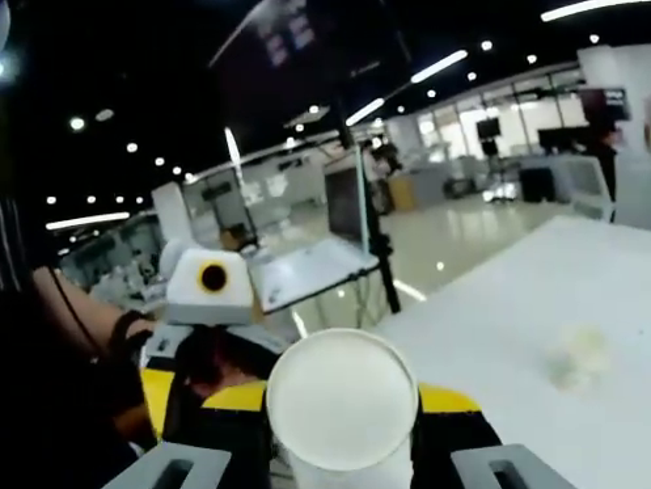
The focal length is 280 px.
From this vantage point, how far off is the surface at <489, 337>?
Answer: 43.7 cm
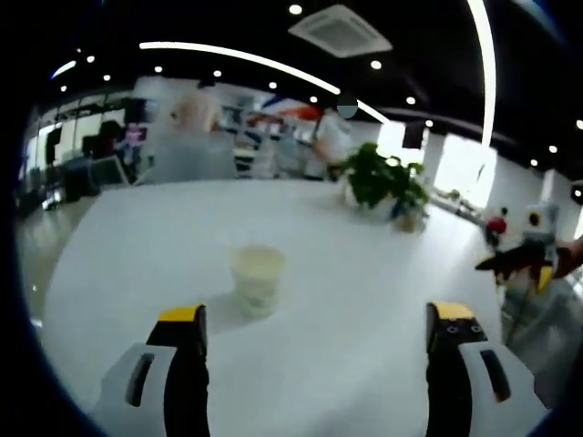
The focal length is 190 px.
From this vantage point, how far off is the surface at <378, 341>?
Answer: 23.2 cm
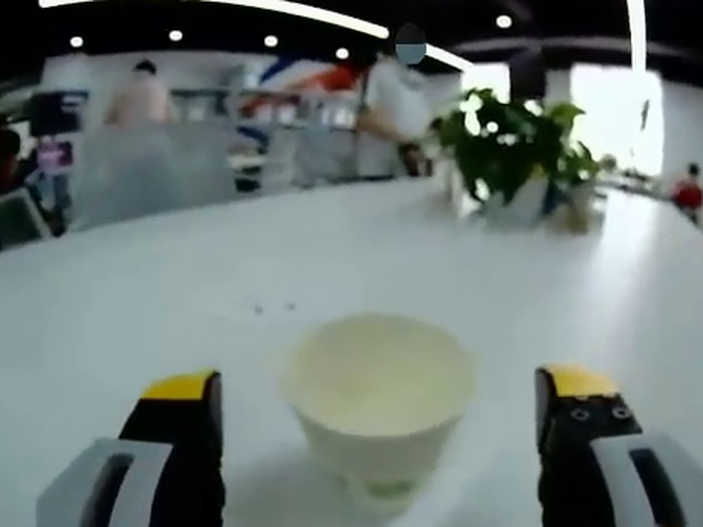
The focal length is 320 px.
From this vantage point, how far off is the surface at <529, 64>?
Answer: 160.6 cm
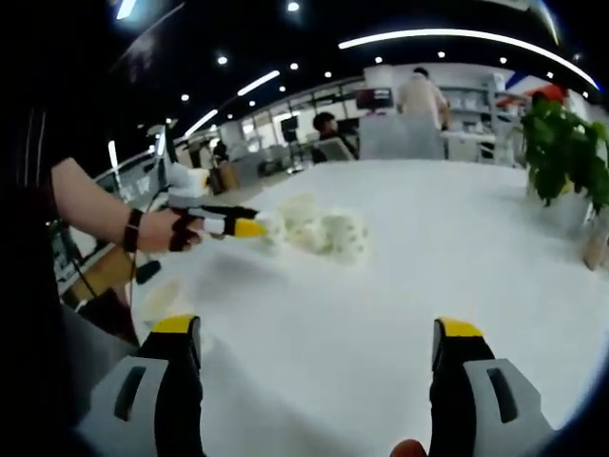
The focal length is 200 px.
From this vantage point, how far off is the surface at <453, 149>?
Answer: 198.0 cm
